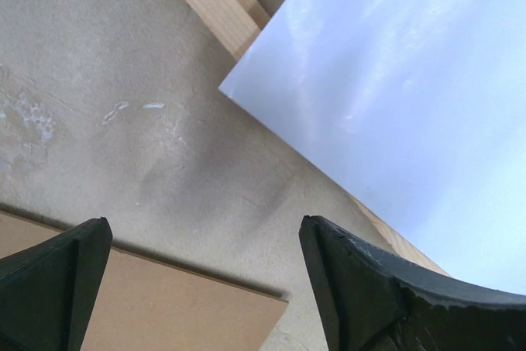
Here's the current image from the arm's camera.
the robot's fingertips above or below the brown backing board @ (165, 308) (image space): above
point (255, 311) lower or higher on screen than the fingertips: lower
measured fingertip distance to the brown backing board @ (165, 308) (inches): 3.5
